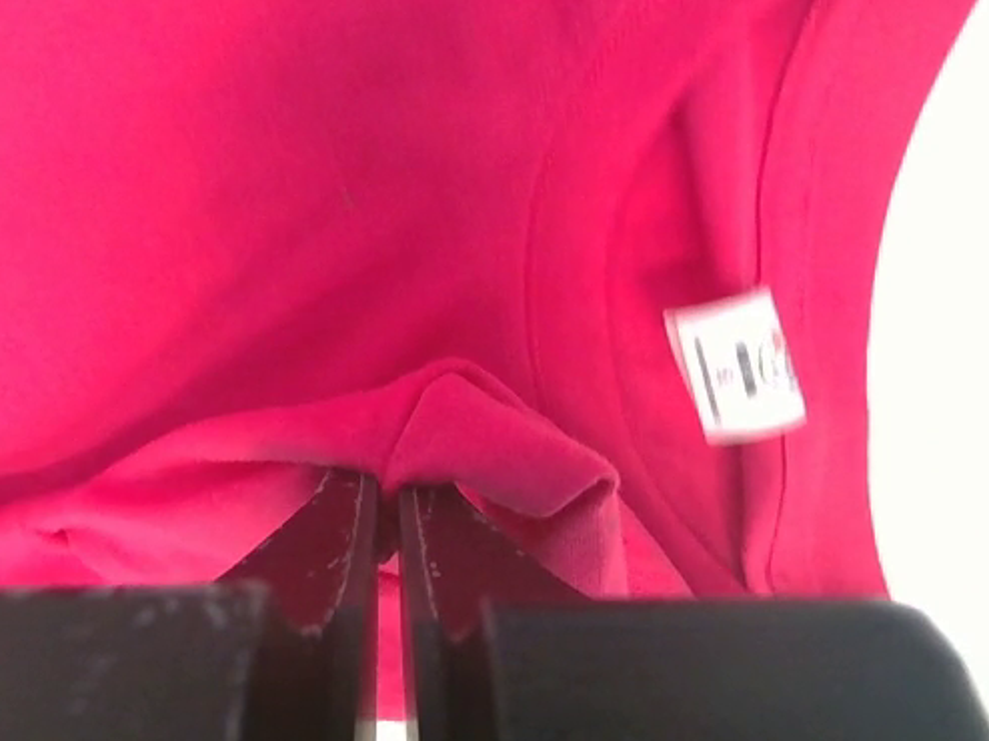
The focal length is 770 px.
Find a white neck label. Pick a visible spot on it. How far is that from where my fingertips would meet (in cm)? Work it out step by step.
Where the fingertips would meet: pixel (388, 441), depth: about 14.9 cm
White neck label: pixel (729, 343), depth: about 14.9 cm
Ahead = object depth - fingertip depth = 14.9 - 14.9 = 0.0 cm
Right of the fingertips: about 6.7 cm
Down from the fingertips: about -1.9 cm
Total distance = sqrt(ahead^2 + right^2 + down^2) = sqrt(0.0^2 + 6.7^2 + (-1.9)^2) = 7.0 cm
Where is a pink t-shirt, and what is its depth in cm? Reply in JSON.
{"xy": [201, 225], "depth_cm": 17.5}
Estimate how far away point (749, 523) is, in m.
0.18
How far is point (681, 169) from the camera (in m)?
0.16
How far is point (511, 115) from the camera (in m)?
0.16
